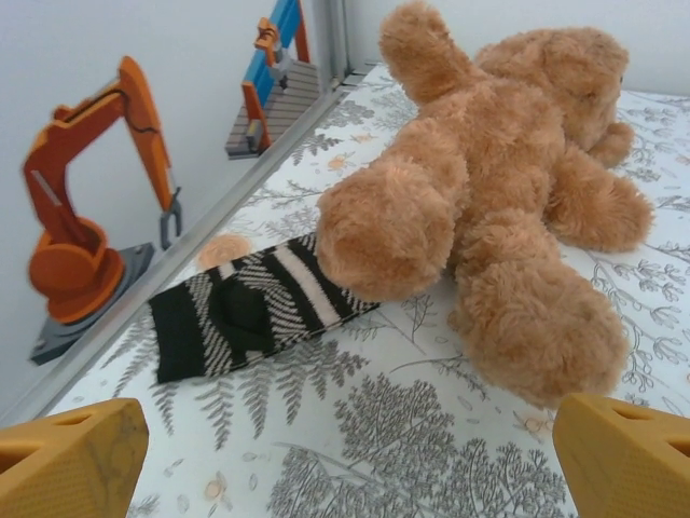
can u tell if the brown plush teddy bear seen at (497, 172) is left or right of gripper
right

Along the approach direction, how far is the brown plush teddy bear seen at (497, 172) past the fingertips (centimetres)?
approximately 17.0 centimetres

